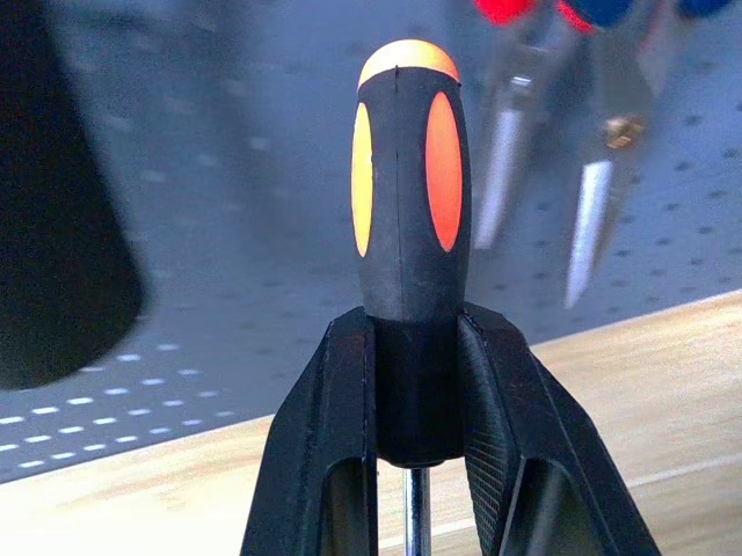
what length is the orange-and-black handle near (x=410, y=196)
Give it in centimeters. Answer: 8.1
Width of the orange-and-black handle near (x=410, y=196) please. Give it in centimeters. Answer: 2.1
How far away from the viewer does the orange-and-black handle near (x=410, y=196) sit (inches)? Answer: 3.3
